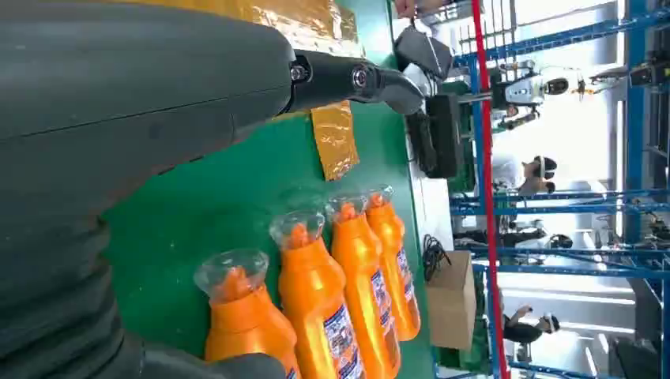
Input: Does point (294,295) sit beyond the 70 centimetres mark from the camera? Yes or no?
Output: No.
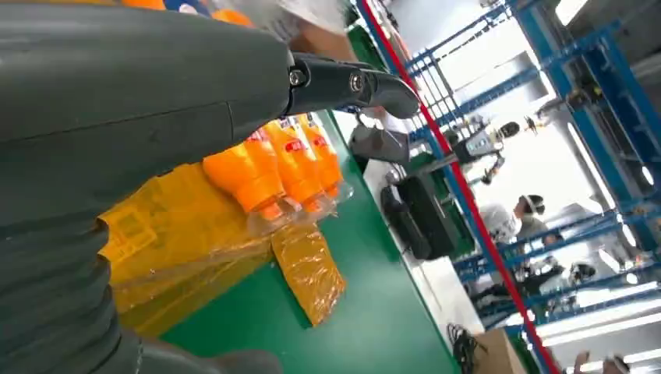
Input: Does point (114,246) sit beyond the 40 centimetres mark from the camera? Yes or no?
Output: No.
